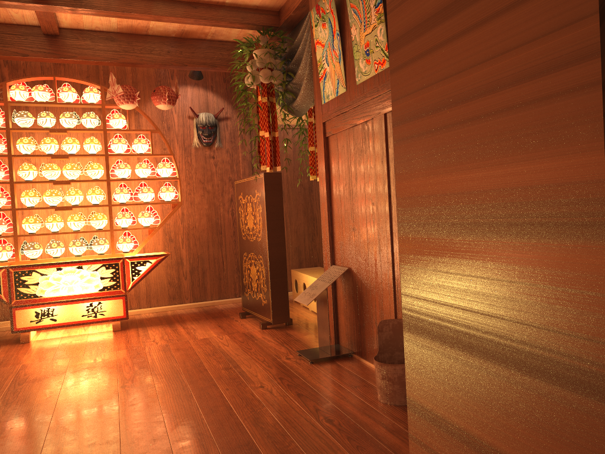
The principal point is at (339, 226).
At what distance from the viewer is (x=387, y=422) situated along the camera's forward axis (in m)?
2.23

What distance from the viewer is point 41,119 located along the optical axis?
14.4ft

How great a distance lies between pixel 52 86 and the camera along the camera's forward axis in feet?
16.3

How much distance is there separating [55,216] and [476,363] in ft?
15.8

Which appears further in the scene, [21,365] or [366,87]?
[21,365]

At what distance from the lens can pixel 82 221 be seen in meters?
4.52

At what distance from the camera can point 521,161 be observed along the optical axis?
0.89ft

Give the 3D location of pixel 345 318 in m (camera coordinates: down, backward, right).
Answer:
(0.59, -3.36, 0.04)

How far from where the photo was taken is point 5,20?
4.06 m

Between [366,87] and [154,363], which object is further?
[154,363]

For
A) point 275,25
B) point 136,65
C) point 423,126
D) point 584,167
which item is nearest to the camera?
point 584,167

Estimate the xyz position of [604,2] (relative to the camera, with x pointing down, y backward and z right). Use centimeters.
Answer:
(-21, -48, 24)

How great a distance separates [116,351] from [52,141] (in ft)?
6.35

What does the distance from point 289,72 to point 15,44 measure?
7.20 feet

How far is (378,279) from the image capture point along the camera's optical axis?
9.56 feet

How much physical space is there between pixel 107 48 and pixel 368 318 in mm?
3242

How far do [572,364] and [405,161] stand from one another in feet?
0.60

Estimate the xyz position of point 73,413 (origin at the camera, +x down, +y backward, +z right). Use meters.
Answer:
(0.91, -2.55, -1.30)

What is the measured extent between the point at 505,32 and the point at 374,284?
8.91 feet

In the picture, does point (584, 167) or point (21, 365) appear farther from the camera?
point (21, 365)

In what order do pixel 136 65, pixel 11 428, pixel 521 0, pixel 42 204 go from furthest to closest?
pixel 42 204 > pixel 136 65 > pixel 11 428 > pixel 521 0

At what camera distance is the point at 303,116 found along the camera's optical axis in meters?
5.97

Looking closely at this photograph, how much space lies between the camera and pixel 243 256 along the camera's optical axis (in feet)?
15.4
